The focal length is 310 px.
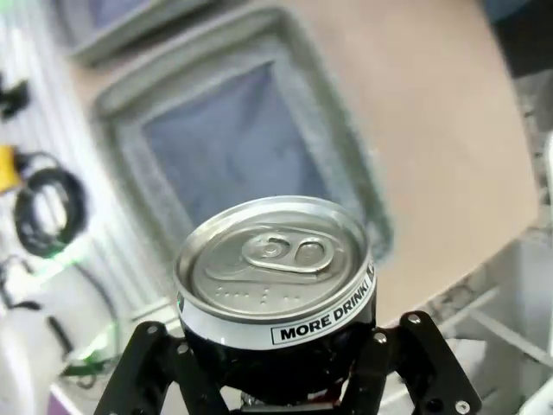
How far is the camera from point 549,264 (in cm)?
104.2

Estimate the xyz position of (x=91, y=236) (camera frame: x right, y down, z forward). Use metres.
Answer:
(-0.310, 0.038, 0.462)

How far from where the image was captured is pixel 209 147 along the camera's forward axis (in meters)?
0.34

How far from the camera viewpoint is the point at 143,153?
1.057 ft

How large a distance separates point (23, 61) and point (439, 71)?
0.71m

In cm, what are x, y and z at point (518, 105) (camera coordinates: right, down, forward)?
(39.2, -17.5, 38.3)

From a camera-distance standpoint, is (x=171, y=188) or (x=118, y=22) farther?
(x=171, y=188)

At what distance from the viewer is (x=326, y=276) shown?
97 mm

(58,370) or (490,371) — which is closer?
(58,370)

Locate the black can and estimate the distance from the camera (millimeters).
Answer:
[274,285], 96 millimeters

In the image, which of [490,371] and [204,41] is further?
[490,371]

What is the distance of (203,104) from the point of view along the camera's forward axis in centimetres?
32.7

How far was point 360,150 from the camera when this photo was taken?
0.29 meters

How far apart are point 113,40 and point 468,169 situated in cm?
46.4

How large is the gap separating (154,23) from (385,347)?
0.33 metres

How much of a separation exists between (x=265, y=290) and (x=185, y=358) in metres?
0.04

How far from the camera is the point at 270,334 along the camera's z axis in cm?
8.5

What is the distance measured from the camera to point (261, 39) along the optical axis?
307mm
